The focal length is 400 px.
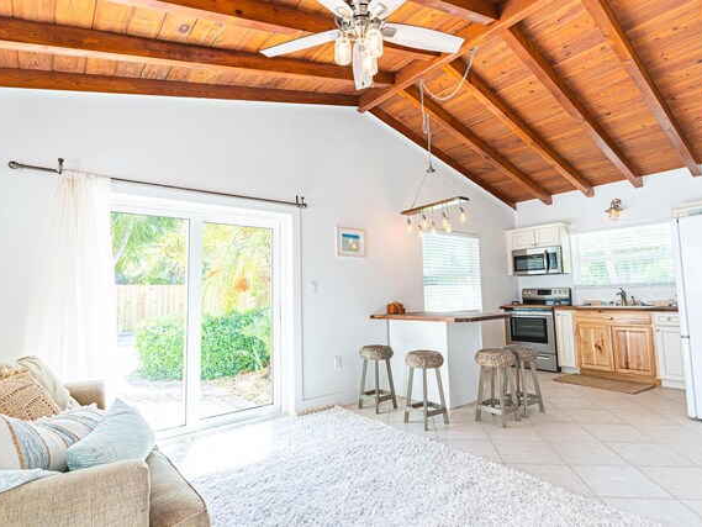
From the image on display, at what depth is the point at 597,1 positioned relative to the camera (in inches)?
110

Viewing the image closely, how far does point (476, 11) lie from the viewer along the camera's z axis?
2894mm

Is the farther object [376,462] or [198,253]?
[198,253]

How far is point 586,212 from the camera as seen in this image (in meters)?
5.65

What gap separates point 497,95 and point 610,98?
110 cm

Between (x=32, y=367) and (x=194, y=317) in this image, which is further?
(x=194, y=317)

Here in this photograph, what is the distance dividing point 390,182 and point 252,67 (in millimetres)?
2185

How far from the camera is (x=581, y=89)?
12.8 ft

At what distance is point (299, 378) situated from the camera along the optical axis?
13.1ft

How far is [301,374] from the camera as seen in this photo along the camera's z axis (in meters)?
4.01

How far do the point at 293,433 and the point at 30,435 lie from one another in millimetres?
2287

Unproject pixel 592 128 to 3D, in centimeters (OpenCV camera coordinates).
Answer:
(260, -144, 416)

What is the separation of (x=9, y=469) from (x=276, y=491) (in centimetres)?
154

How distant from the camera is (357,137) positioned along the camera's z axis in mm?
4746

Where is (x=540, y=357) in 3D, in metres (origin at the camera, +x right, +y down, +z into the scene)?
(2.70, 1.33, 5.52)

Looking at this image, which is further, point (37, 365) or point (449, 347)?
point (449, 347)

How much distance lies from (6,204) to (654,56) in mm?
5263

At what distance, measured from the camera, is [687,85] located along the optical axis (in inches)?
142

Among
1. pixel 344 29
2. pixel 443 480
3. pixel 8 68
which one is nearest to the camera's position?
pixel 344 29

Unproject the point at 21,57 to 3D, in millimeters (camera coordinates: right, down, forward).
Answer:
(-2280, -1429, 2819)

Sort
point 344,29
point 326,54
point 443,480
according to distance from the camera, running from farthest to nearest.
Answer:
point 326,54
point 443,480
point 344,29

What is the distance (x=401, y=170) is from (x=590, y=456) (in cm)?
363

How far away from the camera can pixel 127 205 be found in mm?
3376
